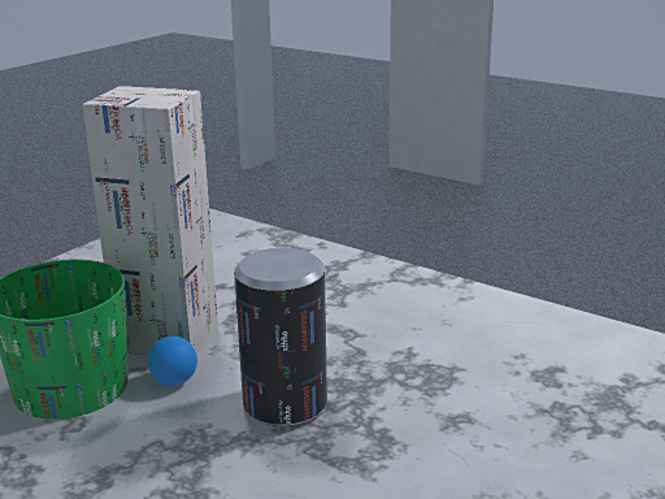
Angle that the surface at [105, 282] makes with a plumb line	4 degrees
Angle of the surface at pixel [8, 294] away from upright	4 degrees
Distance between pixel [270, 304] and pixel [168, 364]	13 cm
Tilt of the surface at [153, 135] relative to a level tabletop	90 degrees
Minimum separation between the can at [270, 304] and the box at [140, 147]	7 cm
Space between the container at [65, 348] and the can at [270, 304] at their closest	9 cm
